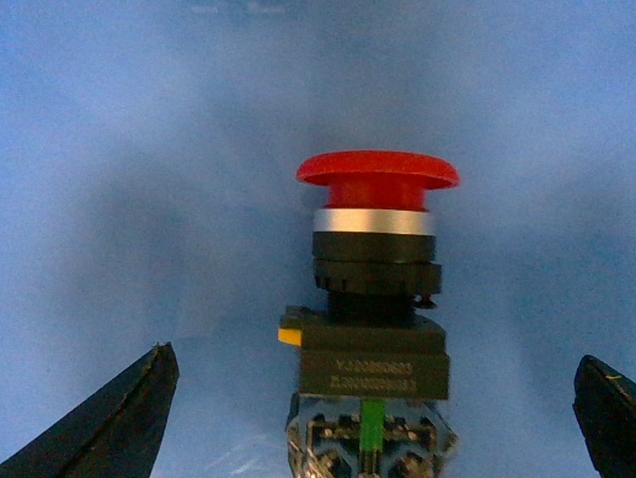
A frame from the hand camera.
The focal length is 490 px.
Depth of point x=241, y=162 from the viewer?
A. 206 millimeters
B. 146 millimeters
B
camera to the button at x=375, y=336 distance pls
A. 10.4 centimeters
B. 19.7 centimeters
A
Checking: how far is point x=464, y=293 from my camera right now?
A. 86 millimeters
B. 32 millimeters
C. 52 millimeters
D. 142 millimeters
D
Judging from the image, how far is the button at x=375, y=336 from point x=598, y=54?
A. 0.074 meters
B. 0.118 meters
B
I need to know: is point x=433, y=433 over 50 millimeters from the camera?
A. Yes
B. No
A
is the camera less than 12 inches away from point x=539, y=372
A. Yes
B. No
A
